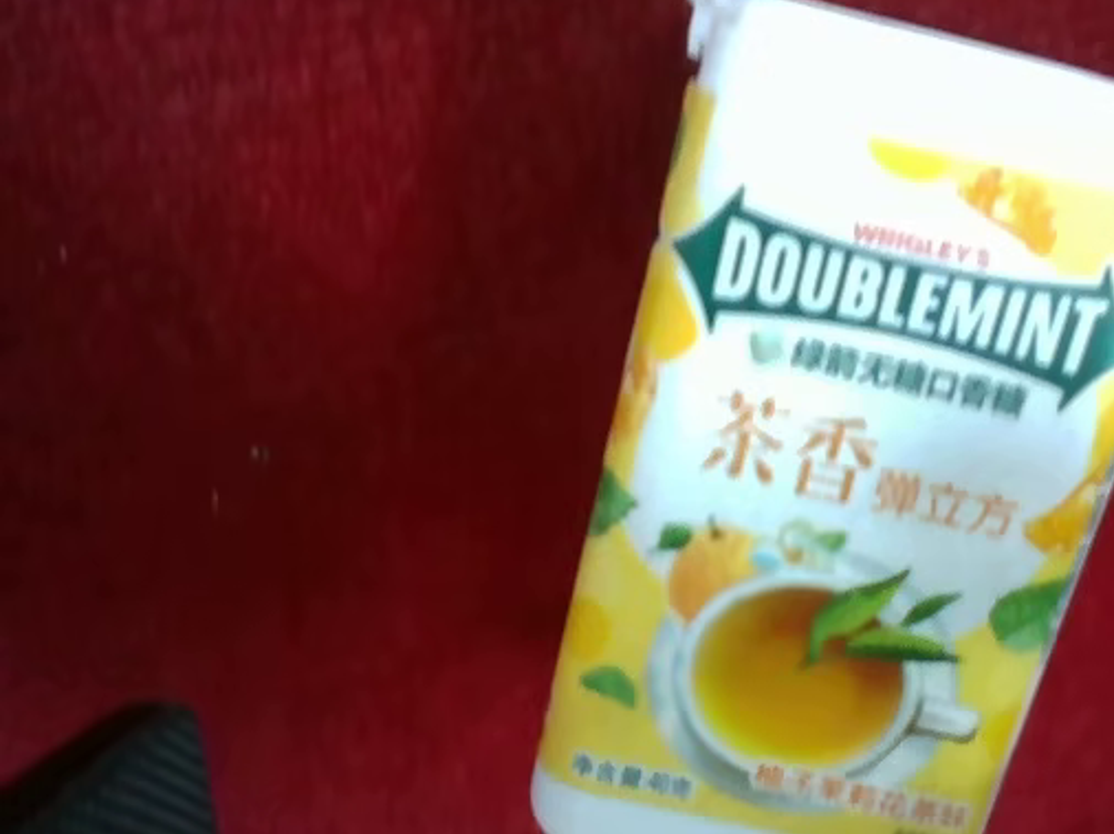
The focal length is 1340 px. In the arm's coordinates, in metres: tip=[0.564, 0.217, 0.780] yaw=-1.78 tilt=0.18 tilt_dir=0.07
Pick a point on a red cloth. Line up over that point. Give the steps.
Red cloth: pixel (331, 188)
Where the gripper would land: (752, 779)
Gap right in the image ≈ -0.044 m
Gap up in the image ≈ 0.052 m
Image right, in the arm's axes = (cos(yaw), sin(yaw)) = (cos(-1.78), sin(-1.78)) = (-0.208, -0.978)
Image up, in the arm's axes = (-sin(yaw), cos(yaw)) = (0.978, -0.208)
Move = gap right * image right + gap up * image up = -0.044 * (-0.208, -0.978) + 0.052 * (0.978, -0.208) = (0.060, 0.032) m
Target = tip + move = (0.564, 0.217) + (0.060, 0.032) = (0.624, 0.249) m
Length of the move = sqrt(0.060^2 + 0.032^2) = 0.068 m
Already lined up (within 0.02 m)? 0.068 >= 0.02, so no
